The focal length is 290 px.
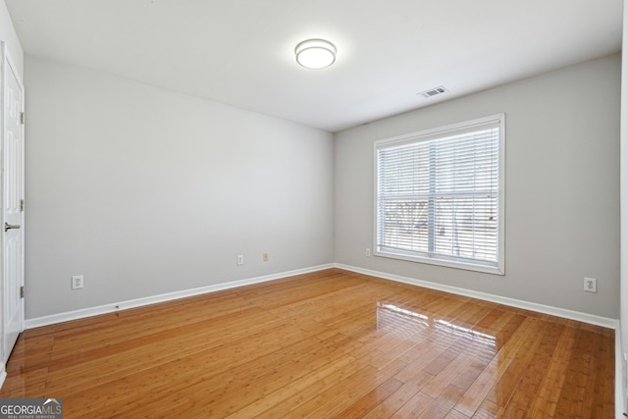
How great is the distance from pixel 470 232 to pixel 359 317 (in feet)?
6.10

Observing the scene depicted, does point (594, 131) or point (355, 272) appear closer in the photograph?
point (594, 131)

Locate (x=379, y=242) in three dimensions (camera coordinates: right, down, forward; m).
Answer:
(1.06, 0.54, 4.71)

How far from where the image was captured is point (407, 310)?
315 centimetres

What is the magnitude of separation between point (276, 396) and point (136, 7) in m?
2.78

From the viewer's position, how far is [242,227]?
415 centimetres

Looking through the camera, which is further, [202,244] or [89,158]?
[202,244]

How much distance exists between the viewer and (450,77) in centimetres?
315

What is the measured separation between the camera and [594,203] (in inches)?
108

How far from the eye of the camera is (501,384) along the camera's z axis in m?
1.82

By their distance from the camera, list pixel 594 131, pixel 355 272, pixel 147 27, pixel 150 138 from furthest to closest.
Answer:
pixel 355 272 → pixel 150 138 → pixel 594 131 → pixel 147 27

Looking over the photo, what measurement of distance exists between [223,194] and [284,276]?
1.62 metres

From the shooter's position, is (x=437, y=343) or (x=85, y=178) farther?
(x=85, y=178)

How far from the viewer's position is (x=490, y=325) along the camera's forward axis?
2.74 metres

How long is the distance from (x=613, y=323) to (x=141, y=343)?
410 centimetres

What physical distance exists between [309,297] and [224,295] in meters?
1.07

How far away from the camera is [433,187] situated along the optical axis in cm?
405

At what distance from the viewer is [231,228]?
4.03 metres

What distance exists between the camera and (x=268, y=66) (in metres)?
2.94

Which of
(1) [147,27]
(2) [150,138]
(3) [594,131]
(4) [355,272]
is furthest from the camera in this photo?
(4) [355,272]

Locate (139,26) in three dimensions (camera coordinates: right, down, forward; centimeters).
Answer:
(-138, -145, 231)

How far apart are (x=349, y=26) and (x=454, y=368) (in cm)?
265

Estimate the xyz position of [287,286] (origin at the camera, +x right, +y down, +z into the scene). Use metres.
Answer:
(-0.38, 1.08, 4.12)
